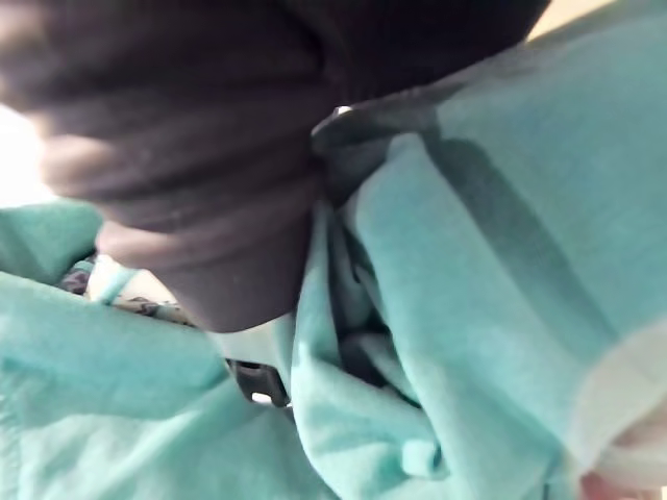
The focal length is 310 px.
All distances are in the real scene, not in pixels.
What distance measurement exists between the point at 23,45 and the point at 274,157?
0.074 m

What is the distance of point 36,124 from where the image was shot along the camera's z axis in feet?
0.247

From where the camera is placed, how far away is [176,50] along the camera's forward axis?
0.061 m

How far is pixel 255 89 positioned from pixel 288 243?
0.116 ft

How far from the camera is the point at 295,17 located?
0.268 ft

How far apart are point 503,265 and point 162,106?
0.307ft

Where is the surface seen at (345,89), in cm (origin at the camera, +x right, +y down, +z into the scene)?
(0.6, -5.0, 9.2)

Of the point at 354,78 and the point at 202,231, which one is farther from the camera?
the point at 354,78

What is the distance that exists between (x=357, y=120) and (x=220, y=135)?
0.035 meters

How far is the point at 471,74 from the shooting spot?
0.250ft

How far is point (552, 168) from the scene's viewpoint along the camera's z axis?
0.088 meters

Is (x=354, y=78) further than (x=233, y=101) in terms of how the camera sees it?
Yes

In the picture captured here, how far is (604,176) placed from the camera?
0.286ft

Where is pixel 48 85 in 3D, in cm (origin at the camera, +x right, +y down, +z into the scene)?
(-5.9, -3.8, 6.7)

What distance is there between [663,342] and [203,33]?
0.127 m

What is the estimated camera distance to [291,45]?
74mm

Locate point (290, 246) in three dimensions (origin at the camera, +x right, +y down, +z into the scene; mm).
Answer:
(-8, -4, 76)

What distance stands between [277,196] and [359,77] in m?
0.054

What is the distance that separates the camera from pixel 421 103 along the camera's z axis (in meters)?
0.075

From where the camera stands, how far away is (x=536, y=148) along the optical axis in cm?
8.8
